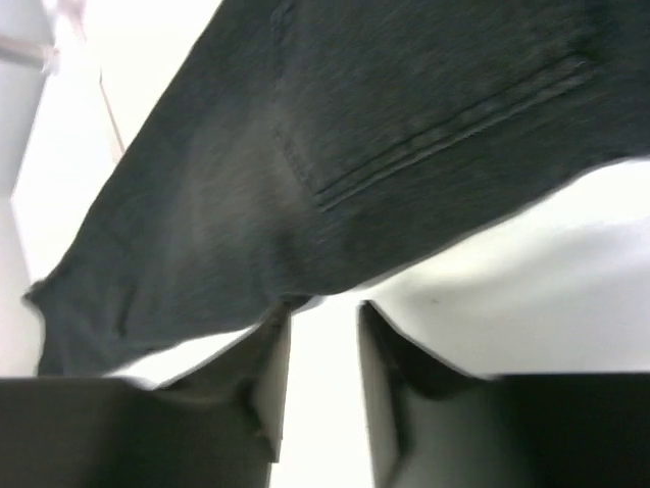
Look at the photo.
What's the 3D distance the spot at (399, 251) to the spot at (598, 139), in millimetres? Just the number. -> 81
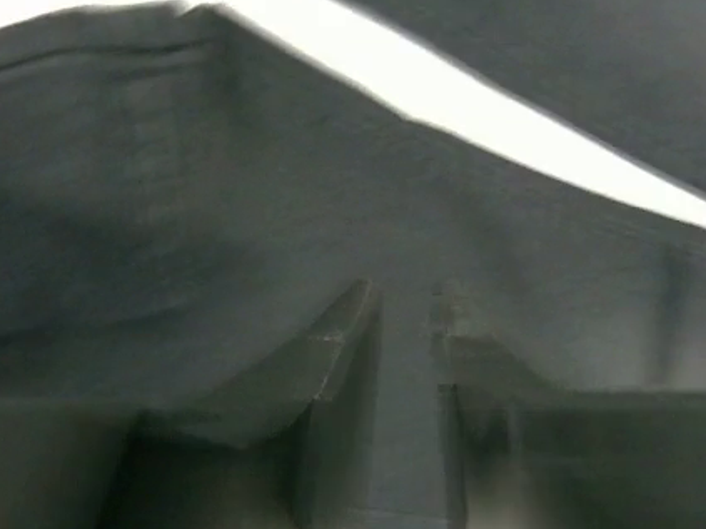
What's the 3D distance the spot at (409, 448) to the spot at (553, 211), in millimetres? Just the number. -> 114
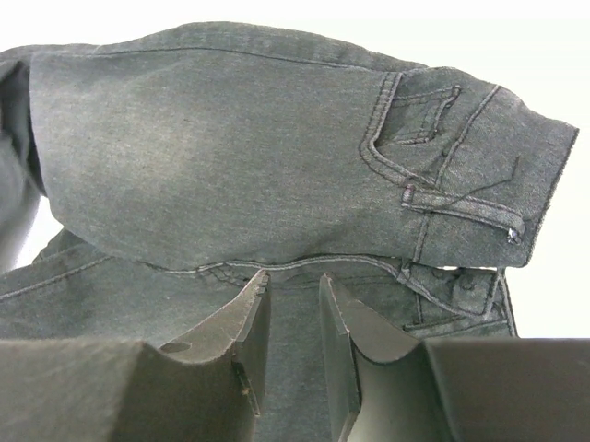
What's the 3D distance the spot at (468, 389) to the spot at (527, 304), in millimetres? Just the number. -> 222
